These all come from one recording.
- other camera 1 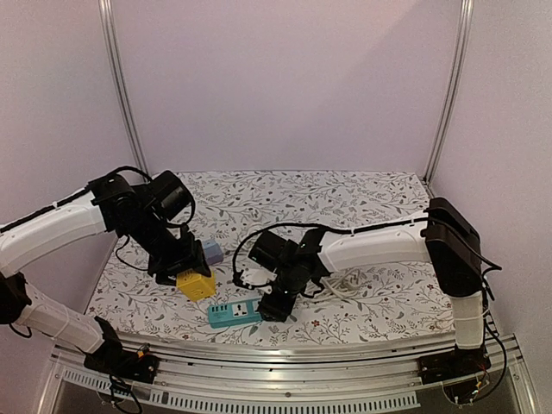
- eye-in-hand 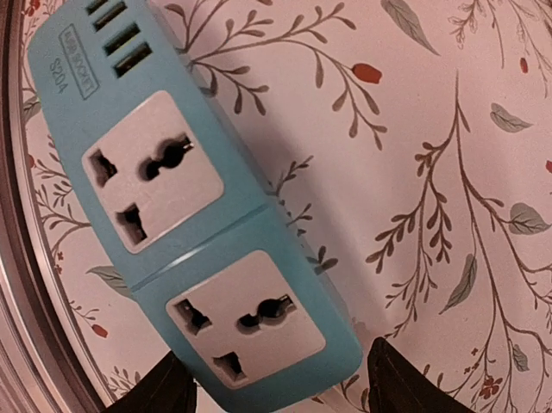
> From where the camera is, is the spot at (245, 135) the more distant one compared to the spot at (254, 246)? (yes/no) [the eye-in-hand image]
Yes
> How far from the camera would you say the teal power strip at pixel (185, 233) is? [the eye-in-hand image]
The camera is 0.073 m from the teal power strip at pixel (185, 233).
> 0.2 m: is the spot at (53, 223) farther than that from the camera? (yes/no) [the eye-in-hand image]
No
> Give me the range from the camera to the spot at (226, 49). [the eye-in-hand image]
Approximately 0.099 m.
